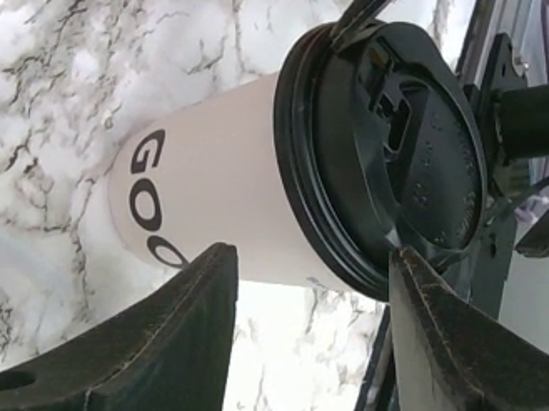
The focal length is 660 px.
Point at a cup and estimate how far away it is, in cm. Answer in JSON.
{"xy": [341, 161], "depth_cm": 17.7}
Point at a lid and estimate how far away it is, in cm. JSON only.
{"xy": [377, 137], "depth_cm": 18.5}
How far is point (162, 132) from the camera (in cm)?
23.8
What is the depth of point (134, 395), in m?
0.073
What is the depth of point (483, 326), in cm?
9.6
